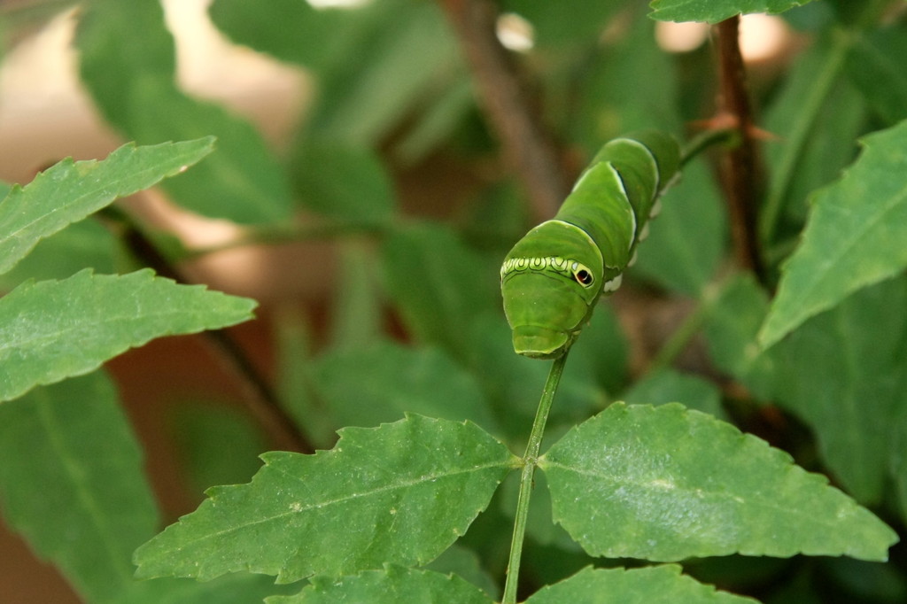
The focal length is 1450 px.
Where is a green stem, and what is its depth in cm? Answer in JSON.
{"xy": [802, 135], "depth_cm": 20.4}
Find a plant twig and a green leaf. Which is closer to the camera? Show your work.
Plant twig: pixel (740, 154), depth ≈ 18.4 cm
Green leaf: pixel (344, 499), depth ≈ 14.0 cm
Comparison: 14.0 < 18.4
Closer to the camera: green leaf
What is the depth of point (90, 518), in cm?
18.0
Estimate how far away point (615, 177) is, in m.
0.162
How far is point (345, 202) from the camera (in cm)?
26.2
